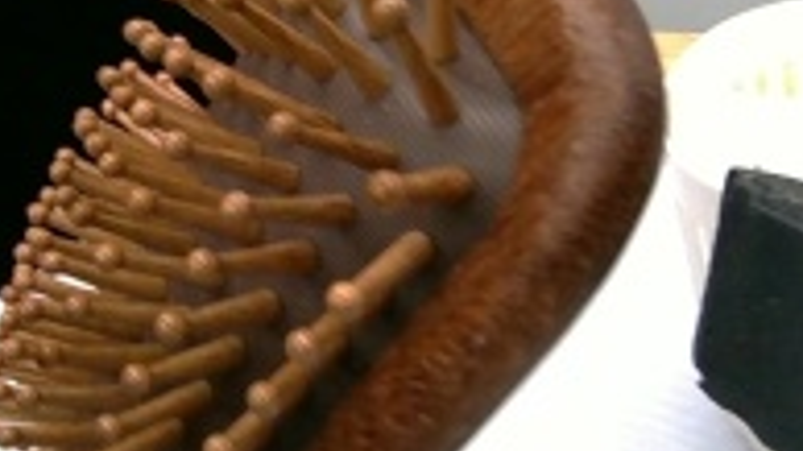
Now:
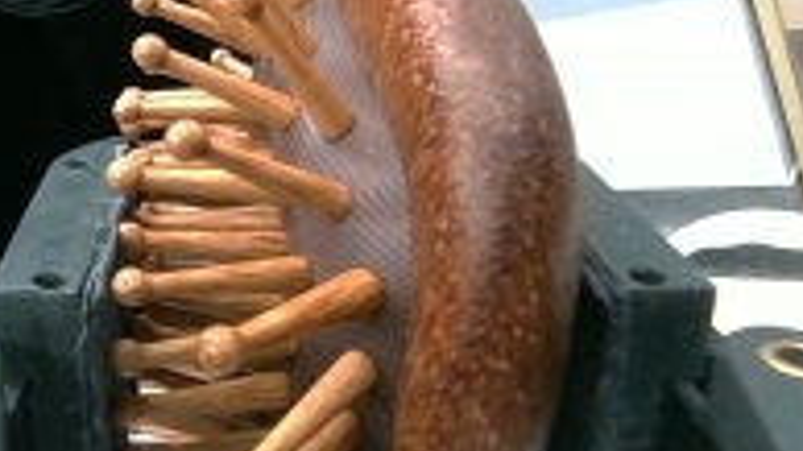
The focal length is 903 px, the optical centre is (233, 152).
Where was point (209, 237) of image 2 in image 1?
moved
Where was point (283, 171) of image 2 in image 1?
moved
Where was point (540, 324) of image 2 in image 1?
on the gripper
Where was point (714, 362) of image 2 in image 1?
on the gripper
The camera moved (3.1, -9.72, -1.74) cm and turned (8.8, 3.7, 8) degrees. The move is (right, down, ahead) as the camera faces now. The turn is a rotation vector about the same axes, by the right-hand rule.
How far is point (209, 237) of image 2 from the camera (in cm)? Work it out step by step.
In image 1: it moved, so can't triangulate
Estimated depth ≈ 9.4 cm
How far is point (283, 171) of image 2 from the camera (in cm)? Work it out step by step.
In image 1: it moved, so can't triangulate
Estimated depth ≈ 9.0 cm
